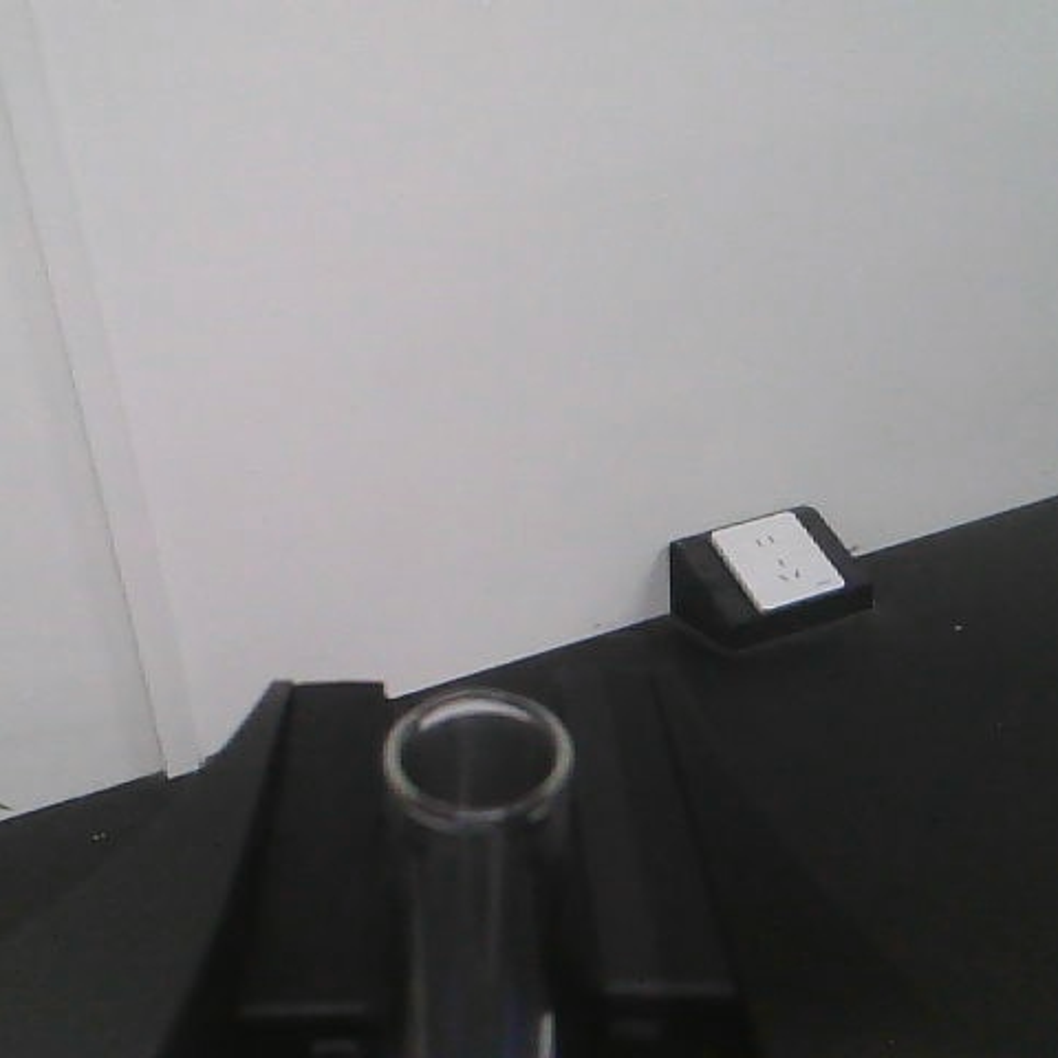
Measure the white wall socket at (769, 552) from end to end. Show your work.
True span ~ 8.2 cm
Edges: (747, 521), (803, 598)
Span in pixels = sqrt((803 - 747)**2 + (598 - 521)**2) = 95 px
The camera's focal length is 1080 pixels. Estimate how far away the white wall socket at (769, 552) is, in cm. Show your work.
Distance = focal length * true span / span in pixels = 1080 * 8.2 / 95 = 93.2 cm
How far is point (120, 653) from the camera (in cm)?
77.3
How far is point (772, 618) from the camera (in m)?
0.894
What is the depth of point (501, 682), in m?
0.885
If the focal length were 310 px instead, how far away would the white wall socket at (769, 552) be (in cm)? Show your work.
Distance = focal length * true span / span in pixels = 310 * 8.2 / 95 = 26.8 cm
